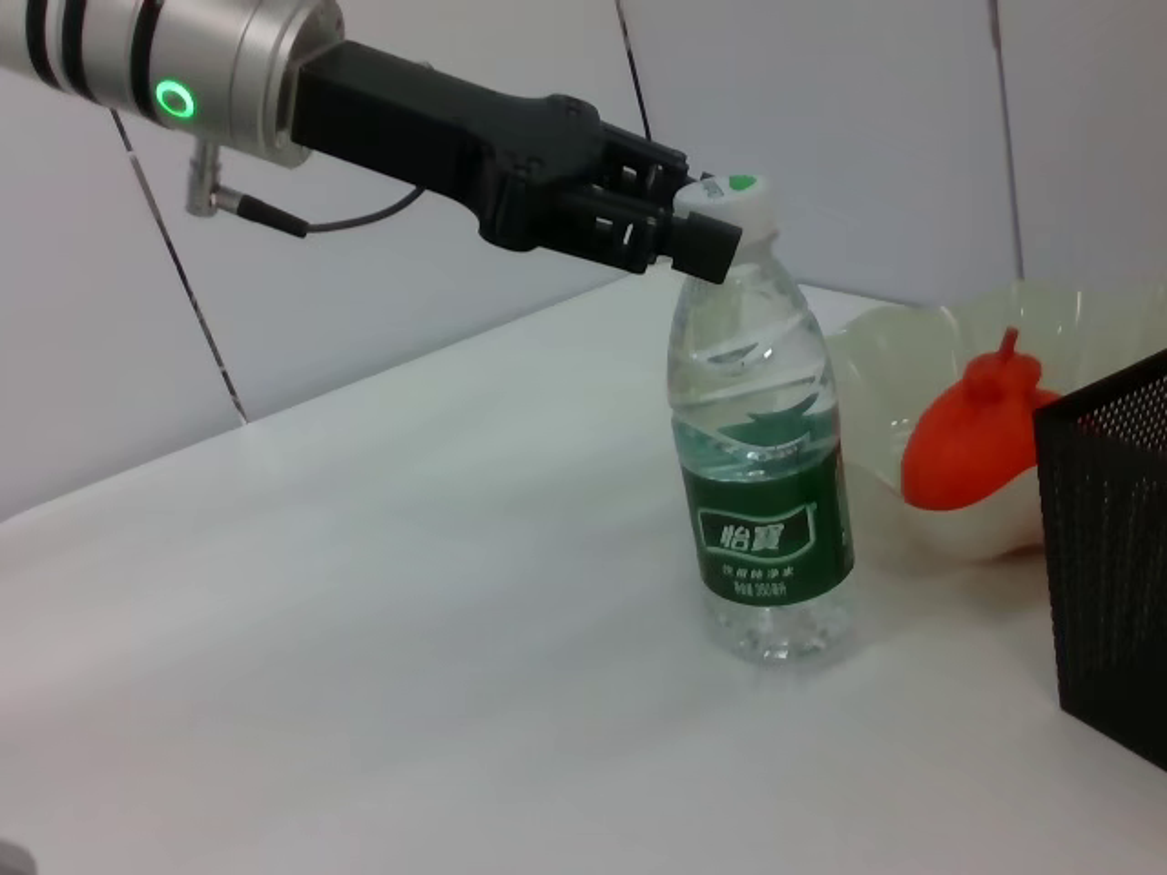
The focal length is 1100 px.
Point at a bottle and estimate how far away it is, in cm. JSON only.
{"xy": [752, 381], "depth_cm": 38.3}
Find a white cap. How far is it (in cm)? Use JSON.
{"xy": [739, 201], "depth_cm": 36.1}
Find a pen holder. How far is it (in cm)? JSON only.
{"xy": [1096, 620], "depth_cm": 33.7}
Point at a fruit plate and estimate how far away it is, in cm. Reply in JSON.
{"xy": [898, 356], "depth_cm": 57.6}
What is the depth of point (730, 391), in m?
0.384
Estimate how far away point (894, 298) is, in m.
0.761
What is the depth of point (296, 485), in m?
0.730
